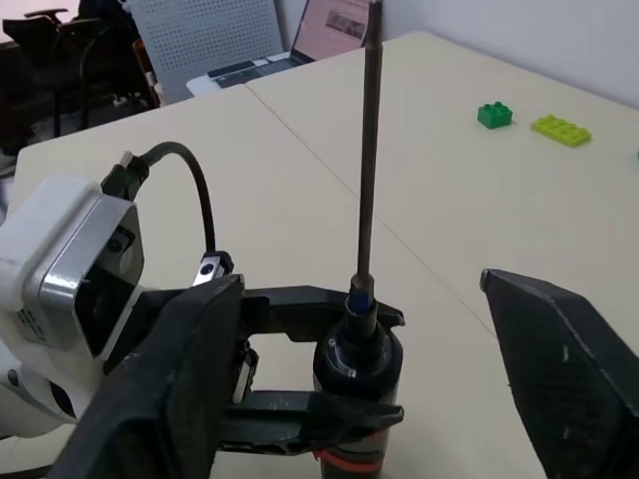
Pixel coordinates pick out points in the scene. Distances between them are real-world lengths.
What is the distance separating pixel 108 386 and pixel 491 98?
674 mm

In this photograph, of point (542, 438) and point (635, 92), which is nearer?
point (542, 438)

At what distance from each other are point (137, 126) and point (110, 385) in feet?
2.446

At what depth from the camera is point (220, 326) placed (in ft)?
0.276

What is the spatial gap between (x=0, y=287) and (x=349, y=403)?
11.8 centimetres

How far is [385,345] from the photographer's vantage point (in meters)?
0.168

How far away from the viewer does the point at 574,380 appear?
2.60 inches

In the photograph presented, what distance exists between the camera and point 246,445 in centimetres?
16.0

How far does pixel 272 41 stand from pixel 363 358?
5.252ft

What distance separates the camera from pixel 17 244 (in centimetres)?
12.2

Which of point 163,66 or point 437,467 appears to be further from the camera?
point 163,66

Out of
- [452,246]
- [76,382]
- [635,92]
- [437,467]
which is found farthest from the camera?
[635,92]

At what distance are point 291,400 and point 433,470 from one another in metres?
0.151

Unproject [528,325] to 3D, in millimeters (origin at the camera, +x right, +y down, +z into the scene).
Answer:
(40, 16, 81)

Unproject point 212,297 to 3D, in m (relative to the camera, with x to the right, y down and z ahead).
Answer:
(-0.021, 0.011, 0.083)

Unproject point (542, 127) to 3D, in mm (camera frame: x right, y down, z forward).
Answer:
(283, -142, 537)

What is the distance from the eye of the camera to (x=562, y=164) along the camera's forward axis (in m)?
0.486

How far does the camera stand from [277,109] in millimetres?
701

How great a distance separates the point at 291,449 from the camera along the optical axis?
0.156 m

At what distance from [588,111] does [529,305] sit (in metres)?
0.613

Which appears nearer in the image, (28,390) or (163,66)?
(28,390)

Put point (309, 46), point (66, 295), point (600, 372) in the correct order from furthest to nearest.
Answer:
point (309, 46) > point (66, 295) > point (600, 372)

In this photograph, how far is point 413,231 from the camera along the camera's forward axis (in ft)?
1.407
